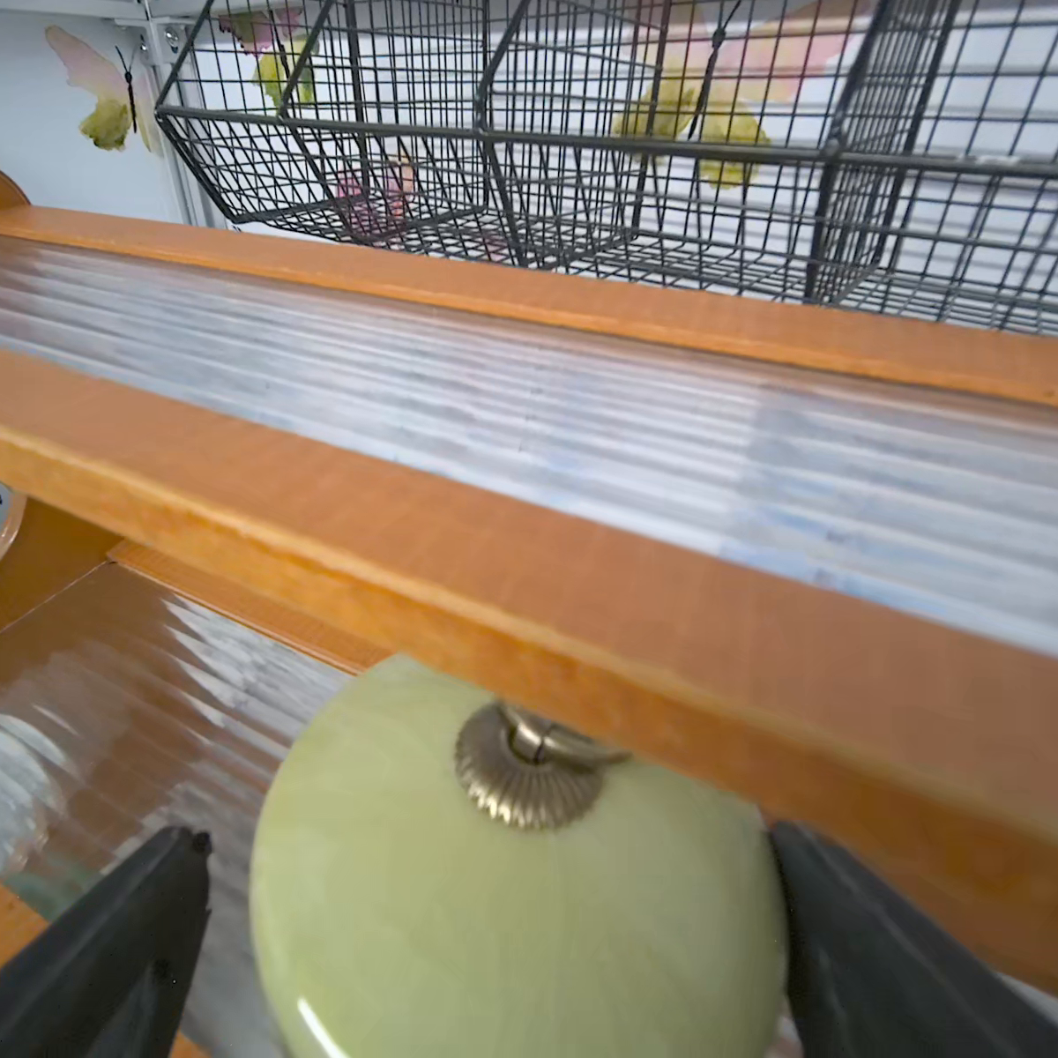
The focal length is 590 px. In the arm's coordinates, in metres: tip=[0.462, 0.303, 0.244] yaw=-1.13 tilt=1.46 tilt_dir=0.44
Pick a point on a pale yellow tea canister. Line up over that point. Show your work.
Pale yellow tea canister: at (500, 916)
Where the gripper would land: (474, 862)
Gap right in the image: about 0.003 m
Gap up in the image: about -0.016 m
Image right, in the arm's axes = (cos(yaw), sin(yaw)) = (cos(-1.13), sin(-1.13)) = (0.427, -0.904)
Image up, in the arm's axes = (-sin(yaw), cos(yaw)) = (0.904, 0.427)
Move = gap right * image right + gap up * image up = 0.003 * (0.427, -0.904) + (-0.016) * (0.904, 0.427) = (-0.013, -0.010) m
Target = tip + move = (0.462, 0.303) + (-0.013, -0.010) = (0.449, 0.293) m
Length of the move = sqrt((-0.013)^2 + (-0.010)^2) = 0.016 m
Lined up before the move (within 0.02 m)? 0.016 < 0.02, so yes
